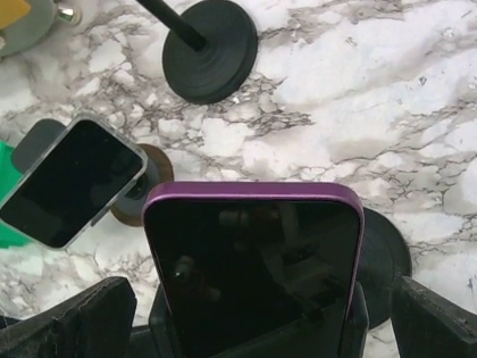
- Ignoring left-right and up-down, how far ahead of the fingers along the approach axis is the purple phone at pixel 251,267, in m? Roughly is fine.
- 0.01 metres
